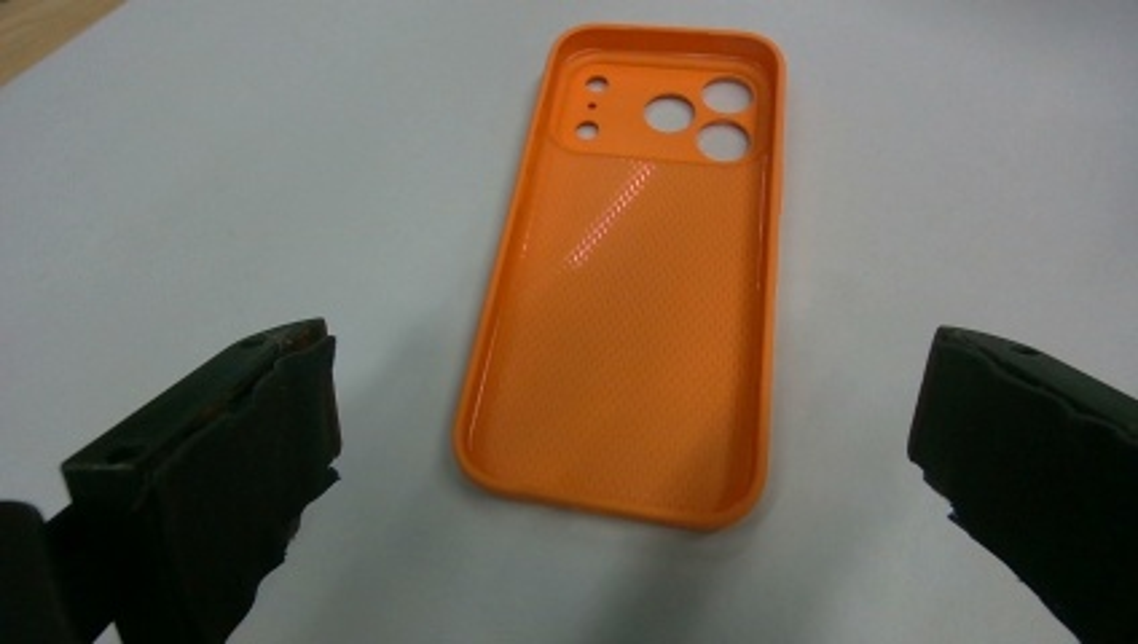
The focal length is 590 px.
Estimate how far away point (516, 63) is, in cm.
20.7
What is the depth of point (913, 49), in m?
0.19
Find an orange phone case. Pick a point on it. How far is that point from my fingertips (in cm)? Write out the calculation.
Where the fingertips would meet: at (618, 361), depth: about 11.4 cm
Orange phone case: at (632, 269), depth: about 16.6 cm
Ahead = object depth - fingertip depth = 16.6 - 11.4 = 5.2 cm
Right of the fingertips: about 0.8 cm
Down from the fingertips: about -2.3 cm
Total distance = sqrt(ahead^2 + right^2 + down^2) = sqrt(5.2^2 + 0.8^2 + (-2.3)^2) = 5.7 cm
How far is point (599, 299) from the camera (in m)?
0.16
